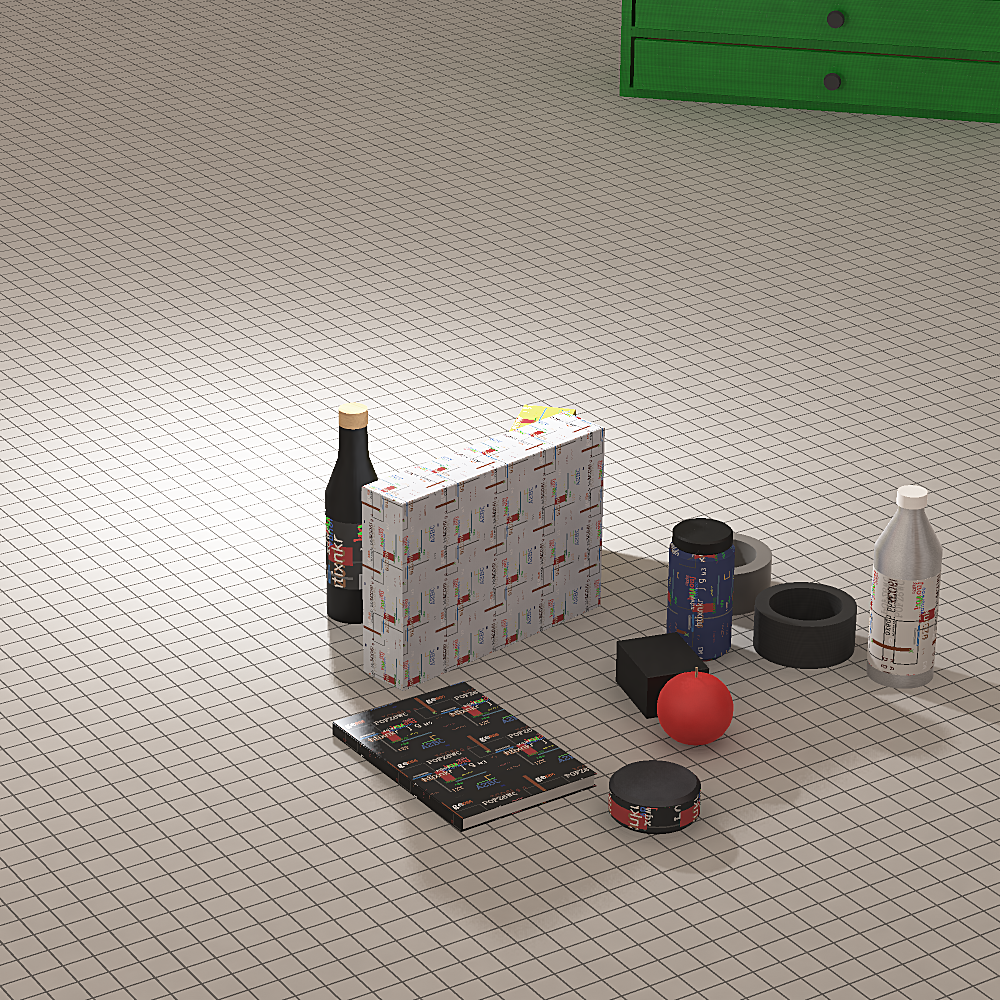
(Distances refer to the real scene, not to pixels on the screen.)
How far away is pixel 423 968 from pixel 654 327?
1.55 m

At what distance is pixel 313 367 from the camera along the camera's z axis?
3894mm

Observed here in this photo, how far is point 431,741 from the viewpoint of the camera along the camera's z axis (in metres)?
2.98

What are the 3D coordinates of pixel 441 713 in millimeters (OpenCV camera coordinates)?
(-57, 208, 3030)

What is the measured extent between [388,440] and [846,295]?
78.1 cm

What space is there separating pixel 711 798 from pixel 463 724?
0.857 feet

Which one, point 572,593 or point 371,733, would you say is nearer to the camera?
point 371,733

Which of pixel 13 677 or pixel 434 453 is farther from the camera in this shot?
pixel 434 453

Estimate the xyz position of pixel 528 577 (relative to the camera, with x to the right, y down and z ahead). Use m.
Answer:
(0.029, 0.079, 3.184)

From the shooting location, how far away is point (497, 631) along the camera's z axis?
3175 millimetres

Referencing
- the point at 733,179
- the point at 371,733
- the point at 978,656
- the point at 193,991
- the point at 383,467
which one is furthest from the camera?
the point at 733,179

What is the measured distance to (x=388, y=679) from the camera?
10.213 feet

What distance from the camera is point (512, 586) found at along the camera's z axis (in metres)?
3.17

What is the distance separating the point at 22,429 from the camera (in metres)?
3.70

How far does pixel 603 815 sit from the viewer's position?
2.88m

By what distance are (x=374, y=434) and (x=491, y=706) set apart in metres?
0.73

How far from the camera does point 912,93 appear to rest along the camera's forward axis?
4.86 metres

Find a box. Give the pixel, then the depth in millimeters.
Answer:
[653,667], 3053 millimeters
